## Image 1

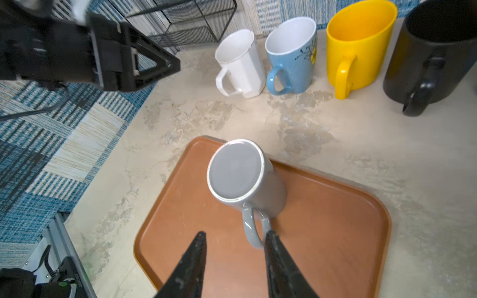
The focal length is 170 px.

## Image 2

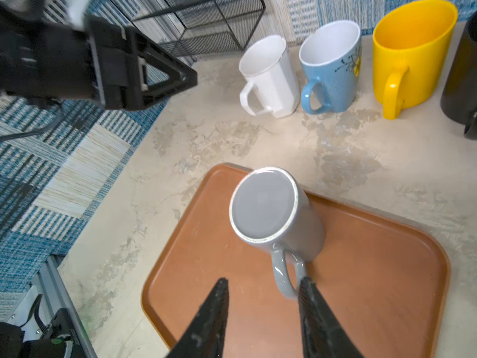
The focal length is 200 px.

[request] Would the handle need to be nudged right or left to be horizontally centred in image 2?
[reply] Left
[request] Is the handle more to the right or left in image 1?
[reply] Right
